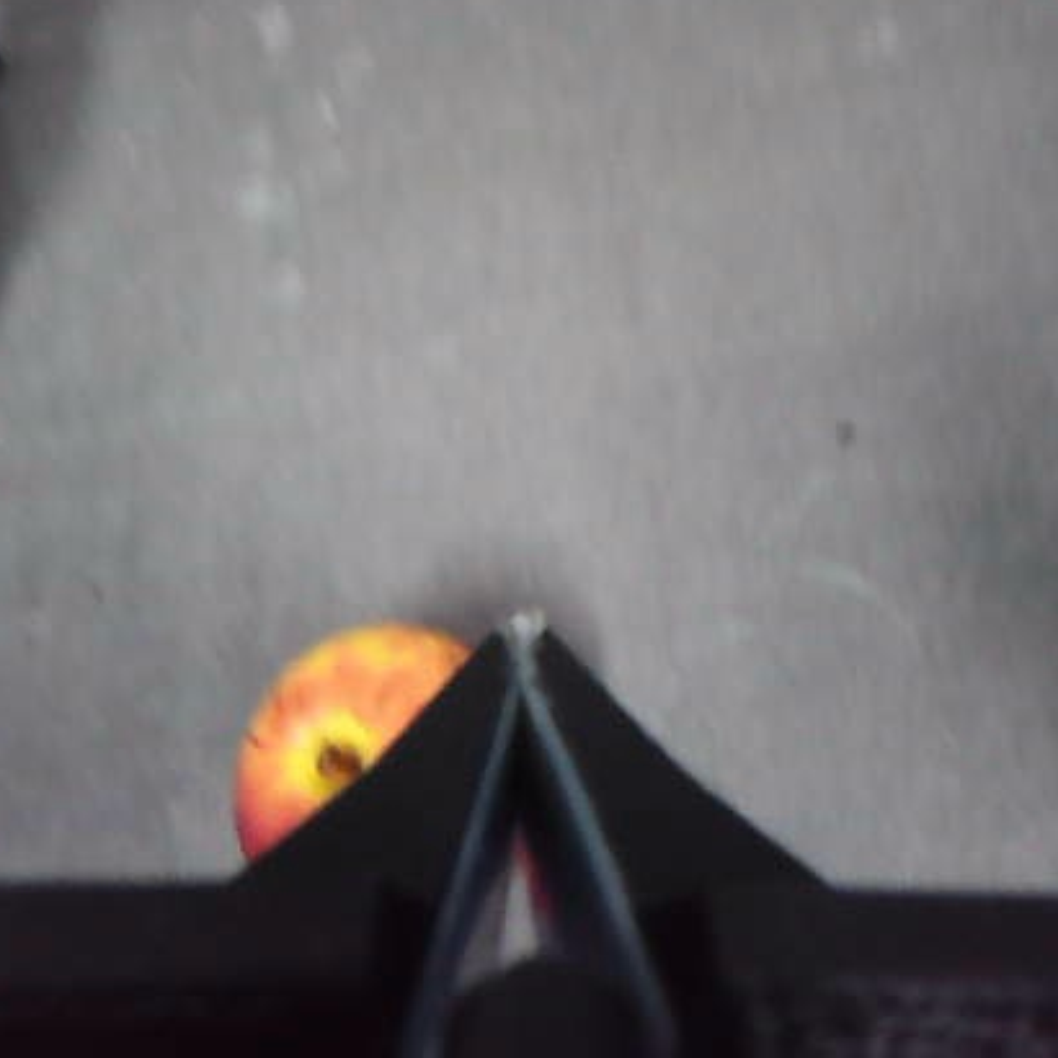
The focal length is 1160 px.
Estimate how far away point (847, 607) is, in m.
0.32
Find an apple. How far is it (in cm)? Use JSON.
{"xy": [349, 736], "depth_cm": 27.4}
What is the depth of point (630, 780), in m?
0.09
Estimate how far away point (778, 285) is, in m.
0.37
